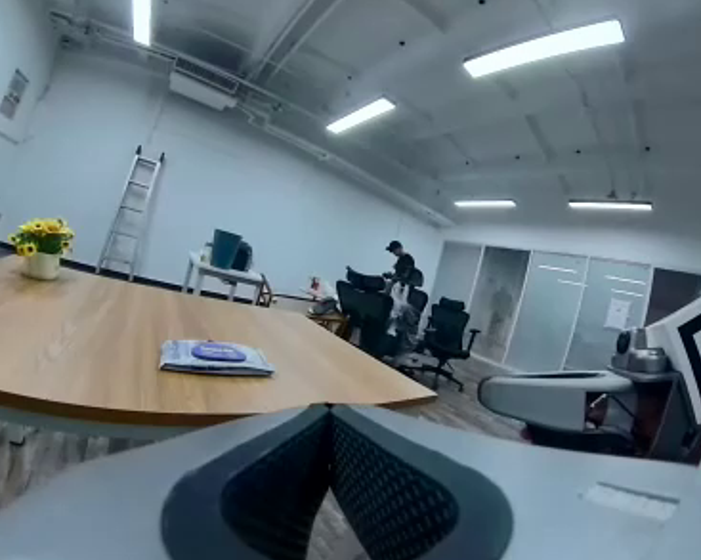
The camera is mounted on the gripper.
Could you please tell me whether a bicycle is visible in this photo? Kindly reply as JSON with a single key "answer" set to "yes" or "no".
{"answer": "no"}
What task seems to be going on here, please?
The gripper seems to be approaching a table, perhaps to pick up the soft pack lying on it.
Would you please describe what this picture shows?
A wide-angle view from a gripper shows an office-like room with a wooden table holding a soft pack and a pot of yellow flowers, with a ladder, office chairs and a person in a dark cap in the background.
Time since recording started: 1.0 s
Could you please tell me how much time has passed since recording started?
1.0 s have passed since recording started.
From this vantage point, how far off is the surface at <277, 163>? Give it in m. Number only.
4.49
